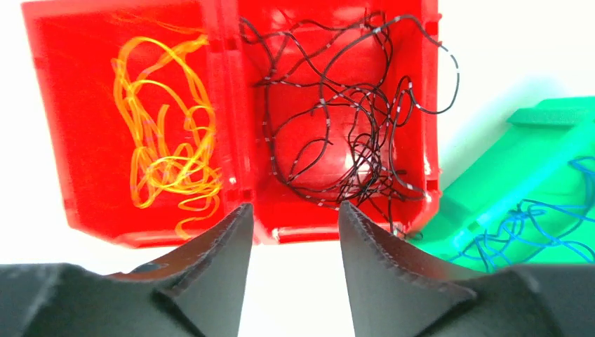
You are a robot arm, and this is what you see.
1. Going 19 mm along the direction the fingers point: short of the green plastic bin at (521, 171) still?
yes
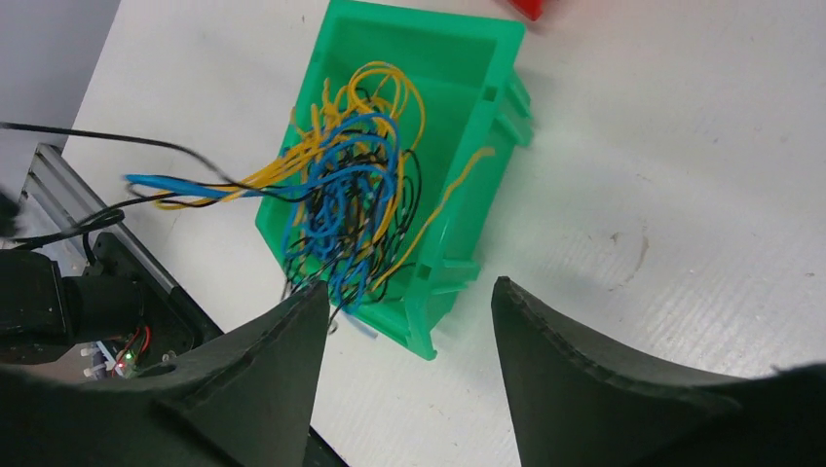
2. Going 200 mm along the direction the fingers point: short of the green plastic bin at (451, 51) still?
no
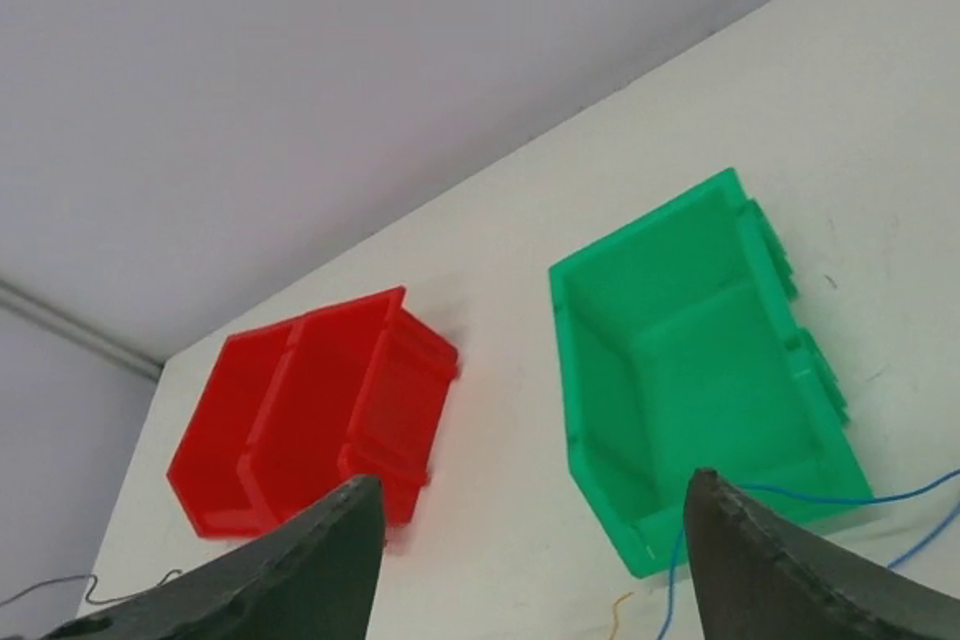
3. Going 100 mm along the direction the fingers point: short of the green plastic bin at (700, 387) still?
yes
